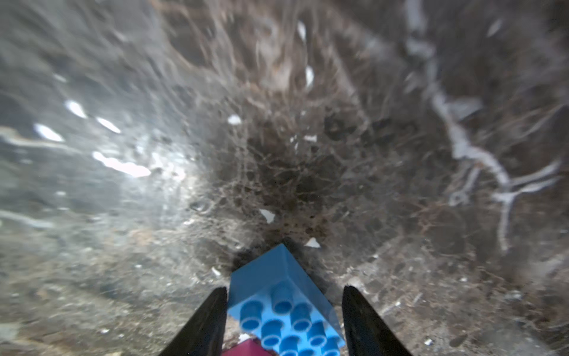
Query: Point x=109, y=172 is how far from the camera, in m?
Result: 0.074 m
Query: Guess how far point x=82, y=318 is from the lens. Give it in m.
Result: 0.103 m
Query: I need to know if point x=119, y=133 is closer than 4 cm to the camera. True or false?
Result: false
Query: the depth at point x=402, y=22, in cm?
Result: 6.5 cm
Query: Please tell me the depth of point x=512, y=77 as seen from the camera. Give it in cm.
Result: 7.8 cm
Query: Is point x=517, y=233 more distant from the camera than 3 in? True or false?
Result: true
